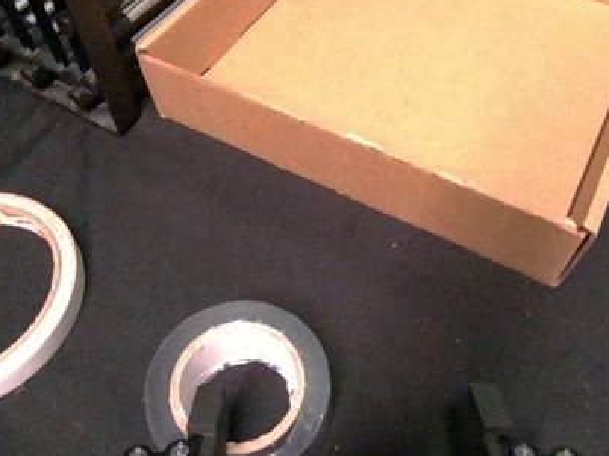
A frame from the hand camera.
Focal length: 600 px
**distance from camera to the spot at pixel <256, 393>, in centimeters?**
Approx. 21.4 centimeters

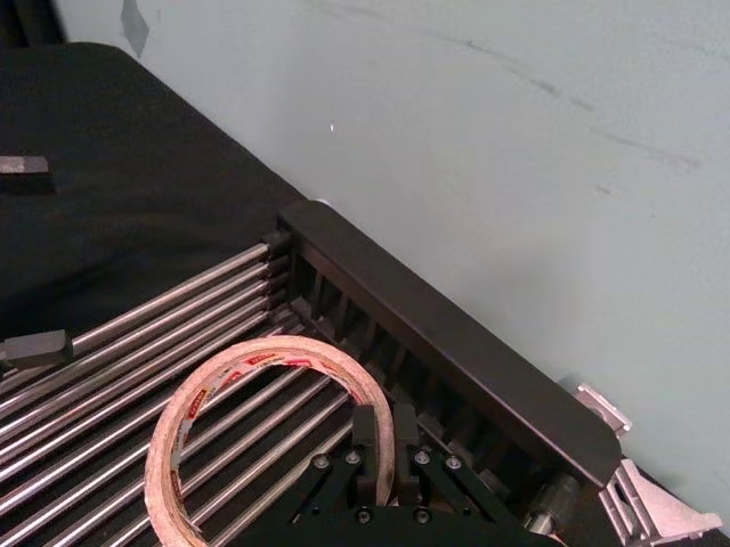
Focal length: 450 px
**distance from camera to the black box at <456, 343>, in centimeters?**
Approx. 22.4 centimeters

